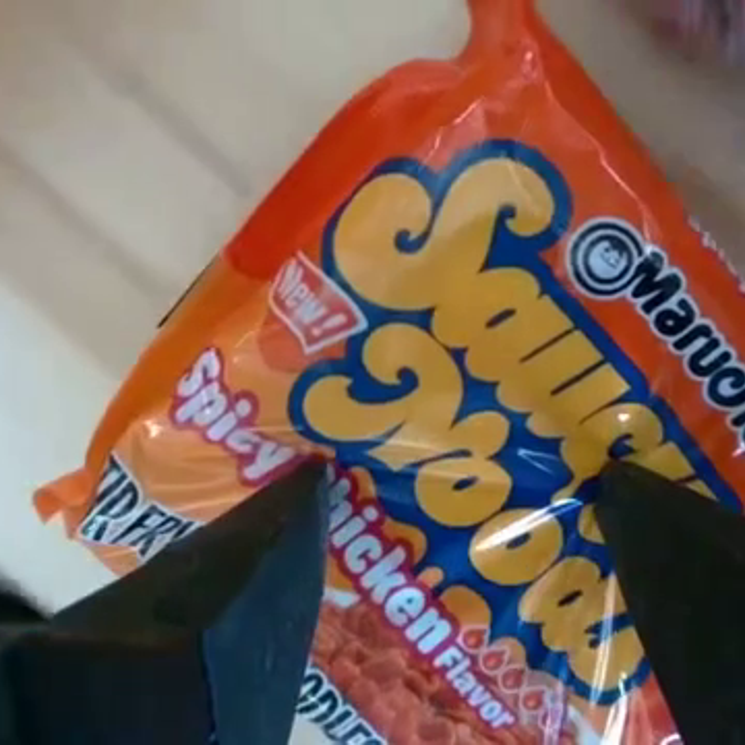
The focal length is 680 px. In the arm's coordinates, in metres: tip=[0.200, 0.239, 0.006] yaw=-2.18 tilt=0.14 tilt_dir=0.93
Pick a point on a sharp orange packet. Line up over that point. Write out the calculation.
Sharp orange packet: pixel (520, 414)
Going straight down, the gripper lands at: (484, 486)
Offset right in the picture ≈ 0.006 m
Offset up in the picture ≈ 0.015 m
Picture right, in the arm's axes = (cos(yaw), sin(yaw)) = (cos(-2.18), sin(-2.18)) = (-0.572, -0.820)
Picture up, in the arm's axes = (-sin(yaw), cos(yaw)) = (0.820, -0.572)
Move = offset right × picture right + offset up × picture up = 0.006 × (-0.572, -0.820) + 0.015 × (0.820, -0.572) = (0.009, -0.013) m
Target = tip + move = (0.200, 0.239) + (0.009, -0.013) = (0.209, 0.226) m
Distance to move = √(0.009² + (-0.013)²) = 0.016 m
Already lined up (within 0.02 m)? 0.016 < 0.02, so yes
